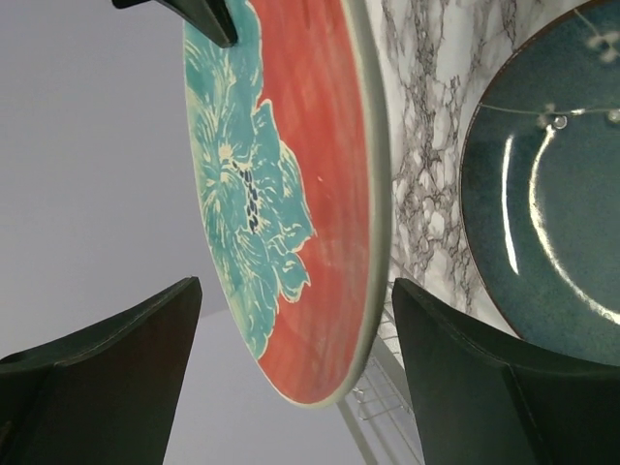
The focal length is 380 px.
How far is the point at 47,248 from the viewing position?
61.5cm

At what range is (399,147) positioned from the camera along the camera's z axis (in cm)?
40.8

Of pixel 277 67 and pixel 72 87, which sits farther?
pixel 72 87

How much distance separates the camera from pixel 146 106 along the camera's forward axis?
22.69 inches

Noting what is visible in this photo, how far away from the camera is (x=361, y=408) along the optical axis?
0.586 meters

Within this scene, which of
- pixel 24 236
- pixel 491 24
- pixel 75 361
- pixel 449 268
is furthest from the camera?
pixel 24 236

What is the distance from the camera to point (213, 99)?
8.84 inches

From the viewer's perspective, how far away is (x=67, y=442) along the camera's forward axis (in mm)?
70

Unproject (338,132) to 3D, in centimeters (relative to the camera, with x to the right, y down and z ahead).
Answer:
(0.8, -3.1, 11.2)

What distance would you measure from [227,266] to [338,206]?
0.145 metres

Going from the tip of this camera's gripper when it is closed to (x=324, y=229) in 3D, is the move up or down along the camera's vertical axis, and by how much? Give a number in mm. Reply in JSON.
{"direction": "up", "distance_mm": 22}

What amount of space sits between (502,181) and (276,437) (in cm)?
48.9

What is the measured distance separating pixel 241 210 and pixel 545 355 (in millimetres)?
184

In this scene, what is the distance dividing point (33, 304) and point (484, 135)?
0.739 metres

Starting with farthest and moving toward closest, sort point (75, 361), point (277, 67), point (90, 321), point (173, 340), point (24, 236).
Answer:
point (90, 321)
point (24, 236)
point (277, 67)
point (173, 340)
point (75, 361)

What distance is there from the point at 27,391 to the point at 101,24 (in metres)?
0.601

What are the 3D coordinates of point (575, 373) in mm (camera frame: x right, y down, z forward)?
(33, 17, 47)

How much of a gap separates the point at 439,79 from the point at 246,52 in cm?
20.7

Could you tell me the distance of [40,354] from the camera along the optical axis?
76mm

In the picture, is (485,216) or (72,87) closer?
(485,216)

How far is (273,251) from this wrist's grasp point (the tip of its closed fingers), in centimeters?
5.2

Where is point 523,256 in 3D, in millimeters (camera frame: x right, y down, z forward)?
(148, 13, 263)

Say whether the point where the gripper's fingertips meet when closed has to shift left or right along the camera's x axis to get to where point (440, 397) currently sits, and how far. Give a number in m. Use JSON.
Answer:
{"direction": "right", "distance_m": 0.039}

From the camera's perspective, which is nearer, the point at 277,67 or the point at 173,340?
the point at 173,340

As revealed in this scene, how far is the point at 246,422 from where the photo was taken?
586 millimetres

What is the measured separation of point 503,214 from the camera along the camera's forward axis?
10.62 inches

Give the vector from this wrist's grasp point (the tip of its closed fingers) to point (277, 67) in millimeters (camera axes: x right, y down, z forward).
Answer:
(-8, -86, 1)
